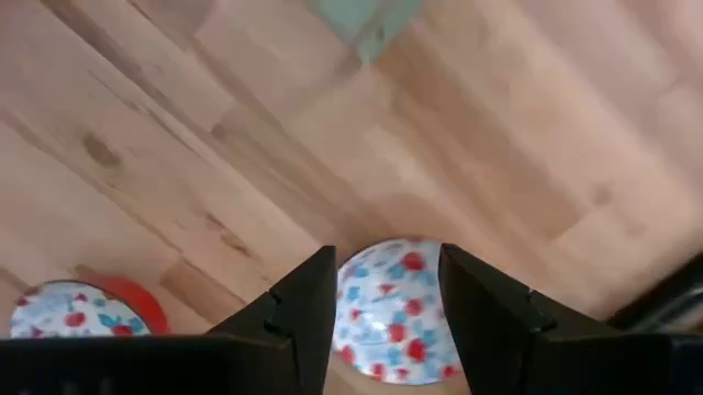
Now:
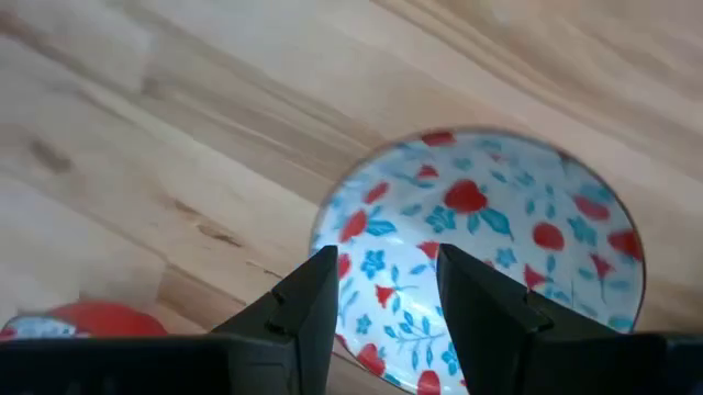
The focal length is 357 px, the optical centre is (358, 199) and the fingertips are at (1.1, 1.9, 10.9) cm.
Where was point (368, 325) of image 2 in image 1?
[345, 333]
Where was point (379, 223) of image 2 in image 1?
[361, 270]
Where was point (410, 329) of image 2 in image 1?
[369, 337]
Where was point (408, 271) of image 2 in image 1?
[371, 300]
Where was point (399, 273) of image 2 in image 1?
[366, 301]
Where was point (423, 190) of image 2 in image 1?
[391, 255]
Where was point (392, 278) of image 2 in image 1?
[362, 304]
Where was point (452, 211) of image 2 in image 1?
[404, 267]
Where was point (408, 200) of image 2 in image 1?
[381, 258]
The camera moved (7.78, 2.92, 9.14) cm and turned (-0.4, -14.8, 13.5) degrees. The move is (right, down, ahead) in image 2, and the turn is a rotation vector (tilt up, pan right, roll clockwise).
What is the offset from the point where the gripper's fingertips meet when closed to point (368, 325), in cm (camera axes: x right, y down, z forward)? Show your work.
Match in image 1: (345, 333)
Lens distortion: small
Corrected for the turn = (345, 333) rotated by (0.4, 14.8, -13.5) degrees = (471, 323)
Shift in x = 471 - 368 = 103 px
Pixels from centre = 471 - 358 = 113 px
Depth = (focal length * move right - pixels from centre * move ahead) / shift = (357 * 7.78 - 113 * 9.14) / 103 = (2777.46 - 1032.82) / 103 = 1744.64 / 103 = 16.9 cm
Right of the camera = (x - centre x) * depth / focal length = (368 - 358) * 16.9 / 357 = 0.5 cm
Down from the camera = (y - centre y) * depth / focal length = (325 - 199) * 16.9 / 357 = 6.0 cm
Offset = (right, down, depth) - fingertips = (0.5, 6.0, 16.9) - (1.1, 1.9, 10.9) = (-0.6, 4.1, 6.0) cm
Between the fingers? no
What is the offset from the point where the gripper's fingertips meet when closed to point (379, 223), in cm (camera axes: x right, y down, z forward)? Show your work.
Match in image 1: (361, 270)
Lens distortion: small
Corrected for the turn = (361, 270) rotated by (0.4, 14.8, -13.5) degrees = (472, 256)
Shift in x = 472 - 379 = 93 px
Pixels from centre = 472 - 358 = 114 px
Depth = (focal length * move right - pixels from centre * move ahead) / shift = (357 * 7.78 - 114 * 9.14) / 93 = (2777.46 - 1041.96) / 93 = 1735.5 / 93 = 18.7 cm
Right of the camera = (x - centre x) * depth / focal length = (379 - 358) * 18.7 / 357 = 1.1 cm
Down from the camera = (y - centre y) * depth / focal length = (223 - 199) * 18.7 / 357 = 1.3 cm
Offset = (right, down, depth) - fingertips = (1.1, 1.3, 18.7) - (1.1, 1.9, 10.9) = (0.0, -0.6, 7.8) cm
Between the fingers? no
